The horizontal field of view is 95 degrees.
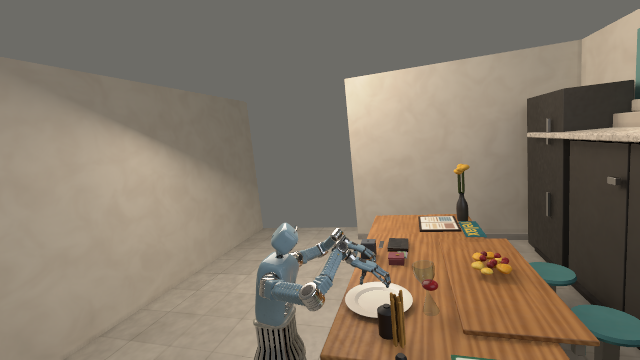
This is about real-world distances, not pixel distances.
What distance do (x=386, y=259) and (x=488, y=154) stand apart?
303.2 centimetres

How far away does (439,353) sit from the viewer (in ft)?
4.510

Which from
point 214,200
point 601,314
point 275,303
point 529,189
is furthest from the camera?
point 214,200

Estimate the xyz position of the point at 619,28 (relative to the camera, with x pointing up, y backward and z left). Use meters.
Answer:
(1.677, -3.234, -3.315)

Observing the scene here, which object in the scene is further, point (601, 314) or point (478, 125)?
point (478, 125)

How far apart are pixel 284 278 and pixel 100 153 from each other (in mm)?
2913

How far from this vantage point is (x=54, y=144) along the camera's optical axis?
283.1 centimetres

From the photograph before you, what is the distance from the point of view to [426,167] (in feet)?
15.605

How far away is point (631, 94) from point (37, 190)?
581.9cm

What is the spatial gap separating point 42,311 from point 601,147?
206.20 inches

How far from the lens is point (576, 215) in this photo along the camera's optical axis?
3.053 m

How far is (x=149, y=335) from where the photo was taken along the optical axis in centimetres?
304.0

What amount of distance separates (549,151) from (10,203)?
18.065 ft

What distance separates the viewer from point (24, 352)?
8.289 feet

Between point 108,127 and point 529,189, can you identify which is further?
point 529,189

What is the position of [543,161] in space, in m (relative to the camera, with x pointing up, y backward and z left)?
(0.232, -3.668, -2.806)

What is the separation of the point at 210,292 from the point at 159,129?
7.599 ft

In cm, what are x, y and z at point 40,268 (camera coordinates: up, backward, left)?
(-80.8, -266.8, 255.2)

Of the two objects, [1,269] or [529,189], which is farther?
[529,189]

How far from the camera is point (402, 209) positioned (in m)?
4.974

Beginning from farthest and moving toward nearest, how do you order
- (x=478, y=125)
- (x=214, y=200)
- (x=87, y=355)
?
(x=214, y=200), (x=478, y=125), (x=87, y=355)

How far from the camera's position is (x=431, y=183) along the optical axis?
4773mm

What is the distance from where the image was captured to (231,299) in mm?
3599
